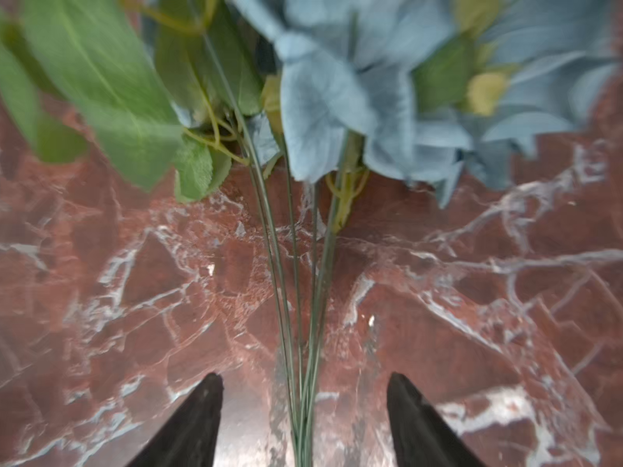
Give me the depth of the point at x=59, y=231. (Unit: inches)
Around 6.6 in
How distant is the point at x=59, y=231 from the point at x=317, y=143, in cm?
Around 18.5 cm
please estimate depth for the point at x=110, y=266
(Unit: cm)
Around 16.4 cm
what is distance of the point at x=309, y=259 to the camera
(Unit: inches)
Around 6.4 in
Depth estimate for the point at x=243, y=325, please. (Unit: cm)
Around 15.9 cm
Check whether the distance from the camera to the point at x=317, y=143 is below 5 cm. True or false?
False
